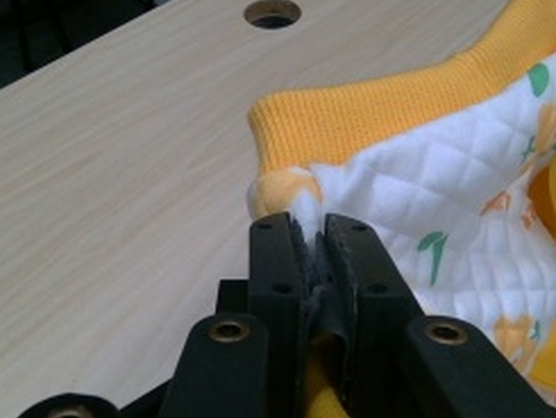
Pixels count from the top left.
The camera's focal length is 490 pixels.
dist the surface at (205, 71) to the surface at (371, 30):
143 mm
camera range gap the surface at (62, 155) over the surface at (500, 157):
215 mm
direct distance the surface at (500, 157)–the surface at (46, 103):
337 mm
camera depth of the surface at (205, 71):
379 mm
camera-to-surface at (157, 44) distance:
402 mm
